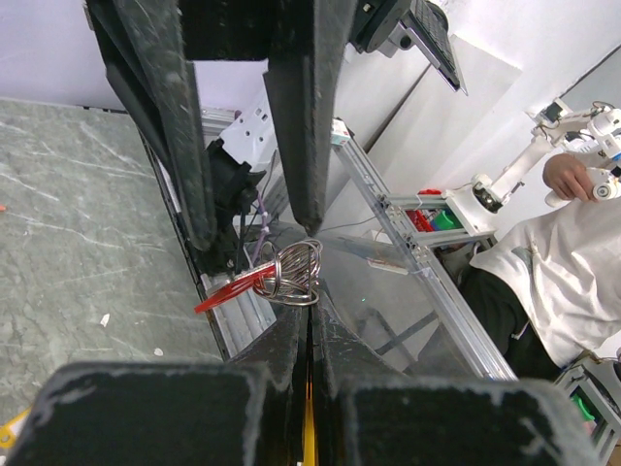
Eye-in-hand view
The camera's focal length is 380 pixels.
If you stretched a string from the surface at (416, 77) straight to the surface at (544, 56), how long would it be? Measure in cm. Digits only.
80.5
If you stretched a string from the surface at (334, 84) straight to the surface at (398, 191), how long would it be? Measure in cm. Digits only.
197.1
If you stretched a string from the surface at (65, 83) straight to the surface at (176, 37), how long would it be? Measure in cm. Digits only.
67.3
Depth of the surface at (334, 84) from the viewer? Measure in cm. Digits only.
10.6
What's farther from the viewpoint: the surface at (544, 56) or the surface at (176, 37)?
surface at (544, 56)
